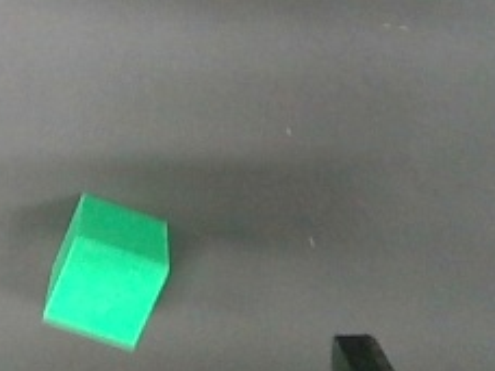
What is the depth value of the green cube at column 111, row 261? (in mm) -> About 283 millimetres.
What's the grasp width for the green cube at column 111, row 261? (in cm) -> About 3.6 centimetres.
